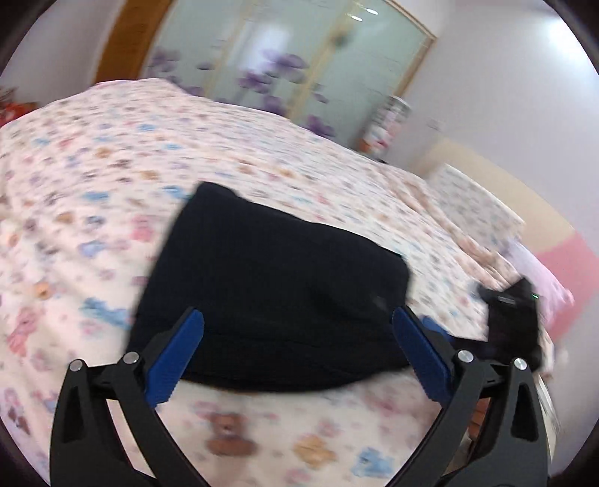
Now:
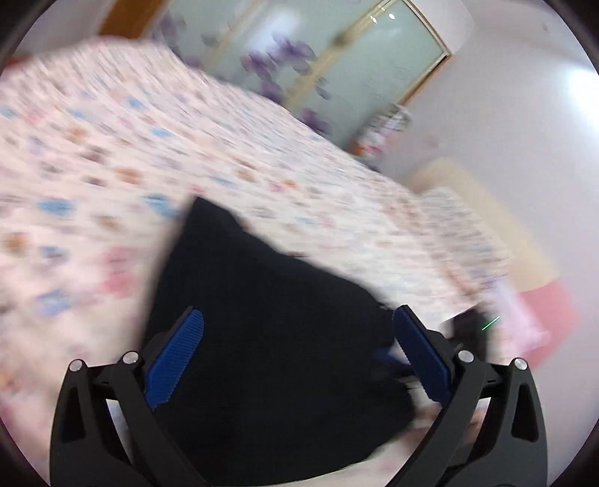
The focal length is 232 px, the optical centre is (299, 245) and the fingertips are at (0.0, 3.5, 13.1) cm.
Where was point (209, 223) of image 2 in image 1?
[211, 197]
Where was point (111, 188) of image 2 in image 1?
[136, 183]
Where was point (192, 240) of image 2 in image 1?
[196, 214]
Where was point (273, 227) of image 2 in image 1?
[268, 203]
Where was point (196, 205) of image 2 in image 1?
[201, 186]
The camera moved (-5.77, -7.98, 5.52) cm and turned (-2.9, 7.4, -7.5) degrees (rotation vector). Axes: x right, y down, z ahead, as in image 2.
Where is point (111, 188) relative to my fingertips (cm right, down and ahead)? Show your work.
Match in image 1: (136, 183)
Lens distortion: too large to triangulate
Depth by eye ≈ 18.5 cm
Right of the camera ≈ -20.7 cm
Down from the camera ≈ -6.3 cm
From the fingertips = (right, down, depth) - fingertips = (-20.7, -6.3, 18.5) - (0.0, 3.5, 13.1) = (-20.7, -9.8, 5.4) cm
If I closed now, would that point be between the fingertips? no
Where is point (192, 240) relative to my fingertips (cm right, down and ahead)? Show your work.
Match in image 1: (196, 214)
Lens distortion: too large to triangulate
Depth by eye ≈ 20.5 cm
Right of the camera ≈ -10.2 cm
Down from the camera ≈ -0.5 cm
From the fingertips = (right, down, depth) - fingertips = (-10.2, -0.5, 20.5) - (0.0, 3.5, 13.1) = (-10.2, -4.0, 7.4) cm
If I closed now, would that point be between the fingertips? no
